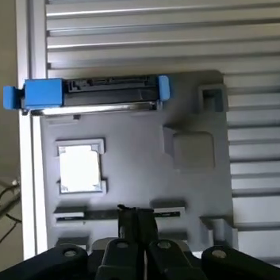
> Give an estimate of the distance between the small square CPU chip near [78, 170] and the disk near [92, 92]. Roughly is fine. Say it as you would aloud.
sixteen centimetres
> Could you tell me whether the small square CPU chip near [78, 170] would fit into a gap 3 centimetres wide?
nope
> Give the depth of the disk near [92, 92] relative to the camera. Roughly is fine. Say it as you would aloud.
twenty-two centimetres
